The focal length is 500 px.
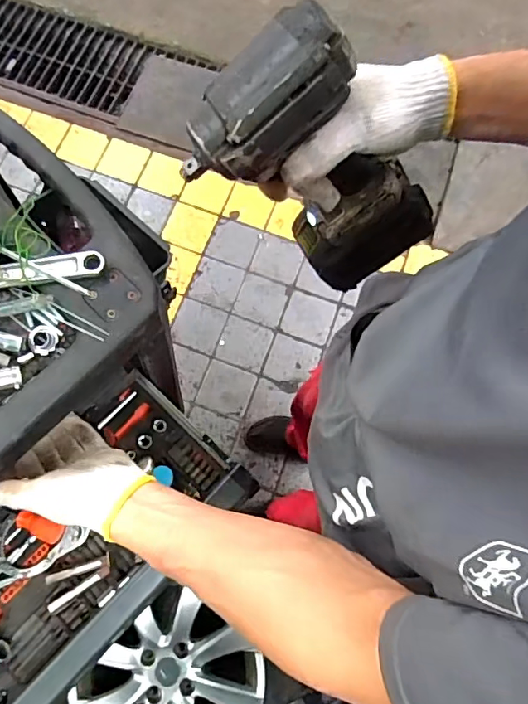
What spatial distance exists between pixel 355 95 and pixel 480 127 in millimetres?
120

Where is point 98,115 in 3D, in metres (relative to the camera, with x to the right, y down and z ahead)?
(-0.621, -0.849, 1.758)

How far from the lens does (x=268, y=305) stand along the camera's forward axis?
1.609 m

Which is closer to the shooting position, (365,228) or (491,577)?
(491,577)

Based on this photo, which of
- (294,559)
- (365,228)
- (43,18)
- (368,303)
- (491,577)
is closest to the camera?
(491,577)

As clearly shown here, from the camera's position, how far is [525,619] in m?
0.241

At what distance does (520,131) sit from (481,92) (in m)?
0.050

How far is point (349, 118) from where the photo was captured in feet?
1.232

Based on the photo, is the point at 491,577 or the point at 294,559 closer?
the point at 491,577

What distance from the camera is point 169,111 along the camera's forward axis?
1835 millimetres

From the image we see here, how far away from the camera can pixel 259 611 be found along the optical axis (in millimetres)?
371

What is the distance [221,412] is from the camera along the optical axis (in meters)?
1.483

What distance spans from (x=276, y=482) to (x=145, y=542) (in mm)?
1057

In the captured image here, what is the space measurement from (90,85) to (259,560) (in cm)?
205.5

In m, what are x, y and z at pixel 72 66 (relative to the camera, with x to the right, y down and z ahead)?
(-0.773, -1.112, 1.898)

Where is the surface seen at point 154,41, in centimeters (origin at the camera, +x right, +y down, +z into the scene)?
(-45.4, -120.3, 193.3)

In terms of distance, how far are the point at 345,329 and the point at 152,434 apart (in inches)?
11.29

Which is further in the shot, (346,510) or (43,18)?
(43,18)

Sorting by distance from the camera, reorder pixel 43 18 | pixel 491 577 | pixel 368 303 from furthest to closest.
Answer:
pixel 43 18, pixel 368 303, pixel 491 577

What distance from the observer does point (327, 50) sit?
0.324 m

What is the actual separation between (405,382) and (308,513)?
2.939 feet

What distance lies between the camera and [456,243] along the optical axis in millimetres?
1702

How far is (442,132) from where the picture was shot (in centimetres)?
43.1
